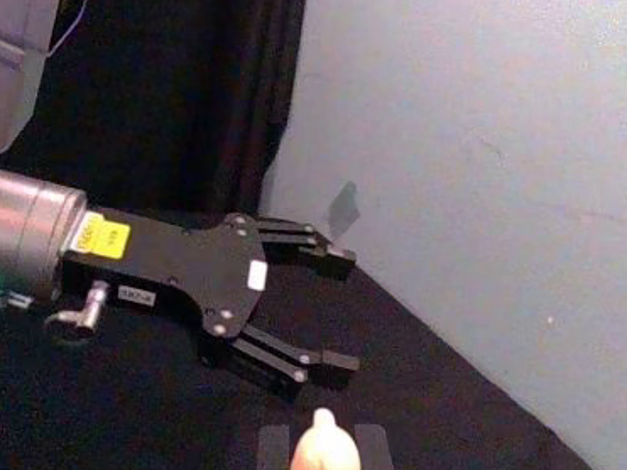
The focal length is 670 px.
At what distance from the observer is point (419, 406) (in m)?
0.508

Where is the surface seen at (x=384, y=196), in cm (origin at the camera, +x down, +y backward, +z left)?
(-4.2, -74.1, -7.8)

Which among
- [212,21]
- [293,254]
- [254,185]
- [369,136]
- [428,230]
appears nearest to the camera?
[293,254]

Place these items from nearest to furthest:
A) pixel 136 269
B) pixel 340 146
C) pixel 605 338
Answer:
1. pixel 136 269
2. pixel 605 338
3. pixel 340 146

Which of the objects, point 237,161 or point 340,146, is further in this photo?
point 237,161

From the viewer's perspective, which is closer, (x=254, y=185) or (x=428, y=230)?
(x=428, y=230)

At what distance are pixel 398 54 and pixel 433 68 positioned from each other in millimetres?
70

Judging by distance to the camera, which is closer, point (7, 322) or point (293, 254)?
point (293, 254)

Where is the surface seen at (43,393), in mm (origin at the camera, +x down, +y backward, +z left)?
(103, -424, 175)

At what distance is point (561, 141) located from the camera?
52.6cm

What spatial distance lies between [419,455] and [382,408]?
0.176 ft

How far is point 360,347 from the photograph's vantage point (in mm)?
580

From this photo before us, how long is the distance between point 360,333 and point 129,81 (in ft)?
1.717

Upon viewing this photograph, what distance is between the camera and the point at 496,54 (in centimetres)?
59.1

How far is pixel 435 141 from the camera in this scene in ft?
2.181

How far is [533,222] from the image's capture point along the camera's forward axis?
1.798 feet

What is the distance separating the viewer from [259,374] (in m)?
0.309

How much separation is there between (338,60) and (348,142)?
0.367 ft

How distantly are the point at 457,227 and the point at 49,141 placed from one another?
1.887 ft

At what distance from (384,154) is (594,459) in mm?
380

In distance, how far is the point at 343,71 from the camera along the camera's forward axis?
824 mm

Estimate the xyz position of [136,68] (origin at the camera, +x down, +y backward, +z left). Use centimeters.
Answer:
(-23.0, -91.1, 24.5)

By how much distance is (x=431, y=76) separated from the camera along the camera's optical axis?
0.670 m
